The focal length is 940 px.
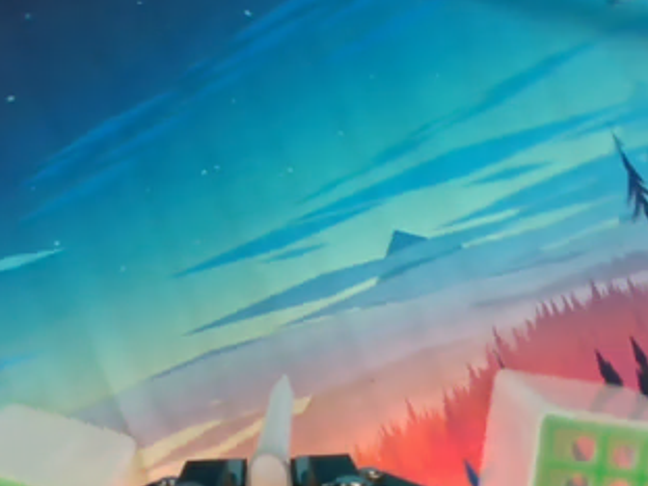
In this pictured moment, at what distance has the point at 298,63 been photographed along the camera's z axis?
543 millimetres

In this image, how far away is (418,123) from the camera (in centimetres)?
54.5

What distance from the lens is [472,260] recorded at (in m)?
0.55

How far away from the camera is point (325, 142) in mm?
545

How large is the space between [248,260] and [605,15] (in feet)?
0.81

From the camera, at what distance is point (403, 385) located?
21.78 inches

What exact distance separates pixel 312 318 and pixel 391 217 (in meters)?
0.07

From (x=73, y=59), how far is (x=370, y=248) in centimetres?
20.6

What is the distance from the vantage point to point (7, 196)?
21.47 inches

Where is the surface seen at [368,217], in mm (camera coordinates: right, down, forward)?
(26, -15, 548)

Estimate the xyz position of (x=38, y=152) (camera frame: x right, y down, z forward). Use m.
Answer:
(-0.168, -0.053, 0.544)

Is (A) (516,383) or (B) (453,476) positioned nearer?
(A) (516,383)

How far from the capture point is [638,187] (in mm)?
548

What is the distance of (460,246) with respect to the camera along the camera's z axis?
549mm

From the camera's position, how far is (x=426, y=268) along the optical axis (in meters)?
0.55

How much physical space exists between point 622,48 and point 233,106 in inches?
8.83

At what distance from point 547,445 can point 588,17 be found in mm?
253

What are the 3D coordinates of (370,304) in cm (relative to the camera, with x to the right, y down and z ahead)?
(2.7, 3.6, 55.1)

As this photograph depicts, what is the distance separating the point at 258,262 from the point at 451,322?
118 millimetres
